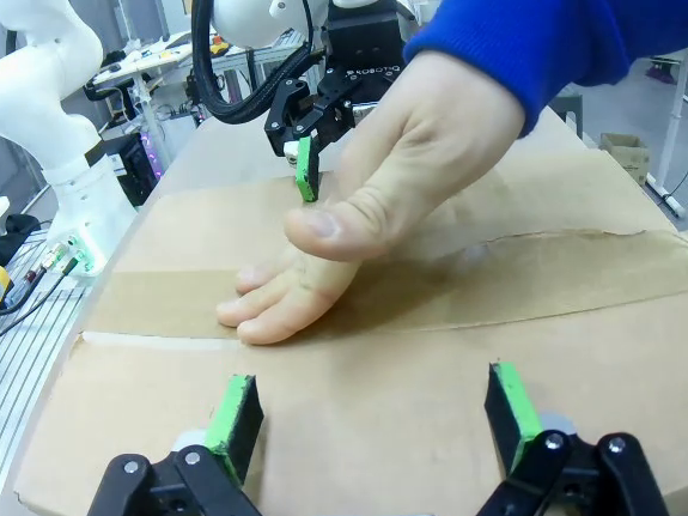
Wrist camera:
Input: Report the depth value at the surface at 151,161. No need to be exact.
Output: About 2.1 meters.
Input: Does the surface at 187,48 or the surface at 55,74 sit farther from the camera?
Output: The surface at 187,48.
Input: Compute the depth of the surface at 168,133 in camera coordinates. No need to be exact.
Output: About 2.1 meters.
